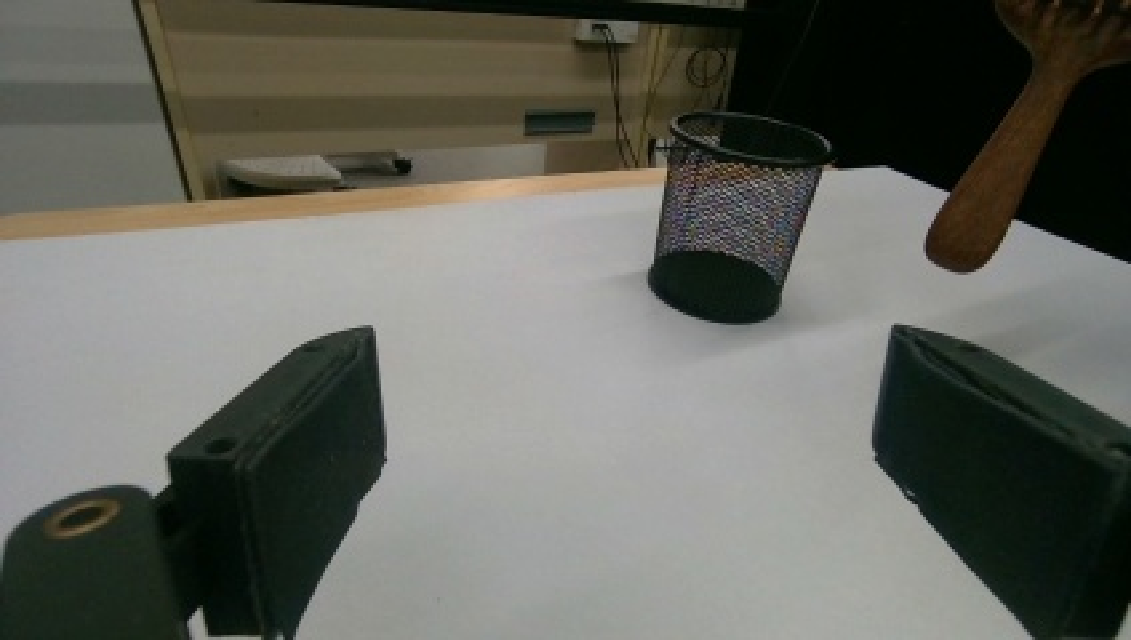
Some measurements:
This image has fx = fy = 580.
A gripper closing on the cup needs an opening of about 74 millimeters.
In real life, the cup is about 126 millimeters long.
